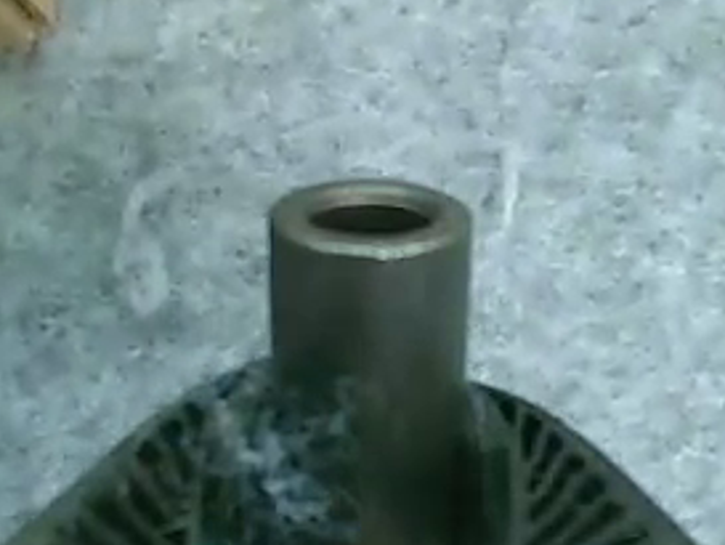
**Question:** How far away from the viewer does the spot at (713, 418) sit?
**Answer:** 16.8 centimeters

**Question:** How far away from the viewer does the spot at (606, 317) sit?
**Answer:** 17.1 centimeters

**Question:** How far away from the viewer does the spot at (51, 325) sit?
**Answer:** 17.7 centimeters

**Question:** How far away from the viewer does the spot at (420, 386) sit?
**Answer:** 10.8 centimeters

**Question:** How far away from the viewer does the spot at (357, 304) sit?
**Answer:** 10.4 centimeters

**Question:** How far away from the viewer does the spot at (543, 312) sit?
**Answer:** 17.2 centimeters

